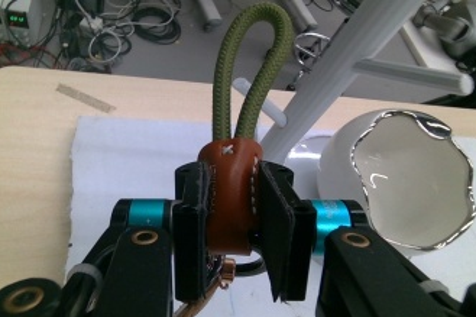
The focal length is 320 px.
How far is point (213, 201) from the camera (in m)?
0.091
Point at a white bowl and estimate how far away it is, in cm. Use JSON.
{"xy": [395, 167], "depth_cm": 33.0}
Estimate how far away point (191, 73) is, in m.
1.352
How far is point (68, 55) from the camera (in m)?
1.162
